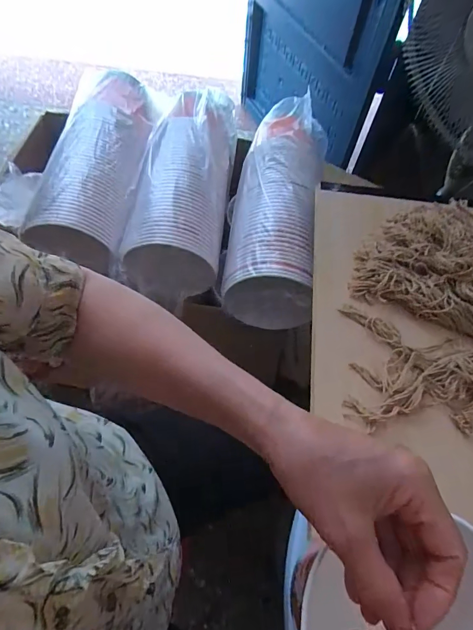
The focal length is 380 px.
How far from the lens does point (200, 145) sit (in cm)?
72.5

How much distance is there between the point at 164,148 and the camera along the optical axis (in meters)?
0.73

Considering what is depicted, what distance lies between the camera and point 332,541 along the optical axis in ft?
0.70

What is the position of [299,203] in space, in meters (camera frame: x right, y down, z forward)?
(0.109, -0.194, 0.658)

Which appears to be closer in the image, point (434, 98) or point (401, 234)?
point (401, 234)

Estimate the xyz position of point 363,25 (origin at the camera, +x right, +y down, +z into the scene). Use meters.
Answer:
(0.365, -0.831, 1.088)

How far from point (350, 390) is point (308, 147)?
1.886ft

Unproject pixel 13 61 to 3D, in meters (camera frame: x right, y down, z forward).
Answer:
(-1.043, -1.189, 1.774)

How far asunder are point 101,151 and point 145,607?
67.8 centimetres

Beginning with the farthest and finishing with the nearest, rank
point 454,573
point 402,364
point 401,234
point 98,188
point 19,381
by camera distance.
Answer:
point 98,188 > point 401,234 > point 402,364 > point 19,381 > point 454,573

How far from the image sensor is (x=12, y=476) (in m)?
0.20

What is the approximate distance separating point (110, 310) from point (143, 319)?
29mm

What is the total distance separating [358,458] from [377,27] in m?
1.26

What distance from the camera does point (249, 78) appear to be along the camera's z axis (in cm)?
180.2

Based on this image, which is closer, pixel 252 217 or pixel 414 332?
pixel 414 332

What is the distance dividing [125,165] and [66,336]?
0.50 m

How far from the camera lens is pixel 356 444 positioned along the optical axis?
0.23m

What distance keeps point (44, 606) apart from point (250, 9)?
2.16 metres

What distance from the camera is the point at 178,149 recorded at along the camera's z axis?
72.1 centimetres

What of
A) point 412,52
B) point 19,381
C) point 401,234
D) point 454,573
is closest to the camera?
point 454,573

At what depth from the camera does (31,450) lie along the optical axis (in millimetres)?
209

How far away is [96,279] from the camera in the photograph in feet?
1.07

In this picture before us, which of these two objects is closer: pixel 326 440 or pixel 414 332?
pixel 326 440
